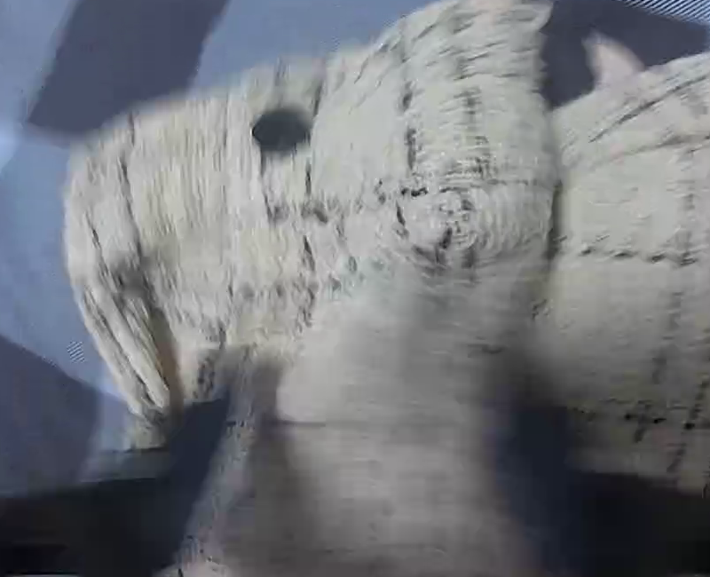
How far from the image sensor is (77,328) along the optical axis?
15.1 cm

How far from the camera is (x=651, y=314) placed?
91mm

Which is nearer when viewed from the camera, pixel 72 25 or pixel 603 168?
pixel 603 168

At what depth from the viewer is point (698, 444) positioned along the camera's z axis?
3.49 inches

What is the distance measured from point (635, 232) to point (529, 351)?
0.098ft

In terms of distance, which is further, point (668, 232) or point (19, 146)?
point (19, 146)

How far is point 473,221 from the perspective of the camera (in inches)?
3.65

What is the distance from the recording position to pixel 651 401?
0.092m

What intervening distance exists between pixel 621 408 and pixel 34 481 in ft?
0.571

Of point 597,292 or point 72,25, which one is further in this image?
point 72,25

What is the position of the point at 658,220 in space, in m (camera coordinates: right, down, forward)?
(0.057, -0.011, 0.091)

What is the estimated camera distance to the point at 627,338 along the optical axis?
9.2cm

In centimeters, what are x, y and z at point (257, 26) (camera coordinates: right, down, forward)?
(-2.8, -7.4, 14.2)

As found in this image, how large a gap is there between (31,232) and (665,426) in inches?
7.22

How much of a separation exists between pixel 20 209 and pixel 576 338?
0.557 ft

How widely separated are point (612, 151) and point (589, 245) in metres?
0.019

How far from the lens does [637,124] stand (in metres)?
0.093

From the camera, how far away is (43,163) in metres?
0.158

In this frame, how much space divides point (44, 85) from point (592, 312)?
181 mm

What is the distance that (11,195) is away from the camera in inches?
6.34

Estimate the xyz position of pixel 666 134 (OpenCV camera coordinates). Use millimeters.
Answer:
(60, -28, 91)
